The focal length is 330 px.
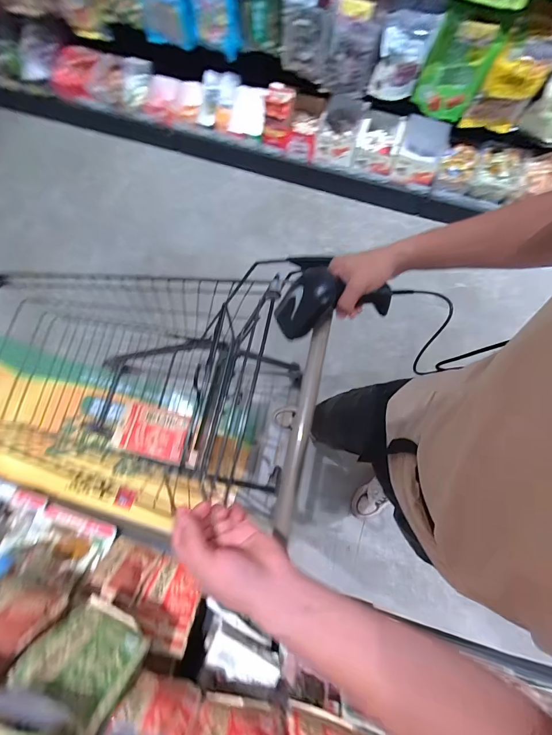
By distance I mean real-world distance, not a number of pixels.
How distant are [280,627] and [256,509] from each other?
1.045 metres

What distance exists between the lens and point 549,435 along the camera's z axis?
8.88 inches

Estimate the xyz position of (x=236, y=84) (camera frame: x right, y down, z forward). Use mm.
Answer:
(-167, -1189, 1383)

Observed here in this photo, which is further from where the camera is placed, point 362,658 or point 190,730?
point 190,730

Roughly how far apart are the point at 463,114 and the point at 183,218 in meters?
1.219

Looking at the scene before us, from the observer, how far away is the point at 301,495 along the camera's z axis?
1.285 metres

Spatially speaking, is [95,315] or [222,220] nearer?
[95,315]

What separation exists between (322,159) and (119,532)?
5.379 feet

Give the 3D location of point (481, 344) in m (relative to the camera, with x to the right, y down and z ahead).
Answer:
(0.874, -0.097, 1.404)

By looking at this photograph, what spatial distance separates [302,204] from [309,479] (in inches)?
49.18

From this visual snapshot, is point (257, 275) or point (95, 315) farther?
point (95, 315)

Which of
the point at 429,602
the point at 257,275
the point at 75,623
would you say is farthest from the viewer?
the point at 429,602

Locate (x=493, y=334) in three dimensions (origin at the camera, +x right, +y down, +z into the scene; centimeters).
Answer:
(90.3, -13.8, 137.4)

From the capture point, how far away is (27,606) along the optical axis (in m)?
0.670

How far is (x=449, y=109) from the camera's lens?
1.202 m

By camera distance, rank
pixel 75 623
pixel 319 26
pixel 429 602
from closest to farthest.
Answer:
pixel 75 623, pixel 319 26, pixel 429 602

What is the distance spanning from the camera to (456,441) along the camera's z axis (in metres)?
0.334

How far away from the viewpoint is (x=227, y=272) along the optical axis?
1.599m

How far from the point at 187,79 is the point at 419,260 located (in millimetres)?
1636

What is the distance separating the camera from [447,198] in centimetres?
143.3

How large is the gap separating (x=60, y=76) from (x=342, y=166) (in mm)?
1310

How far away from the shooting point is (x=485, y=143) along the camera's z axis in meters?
1.375

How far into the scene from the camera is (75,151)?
1.538 metres
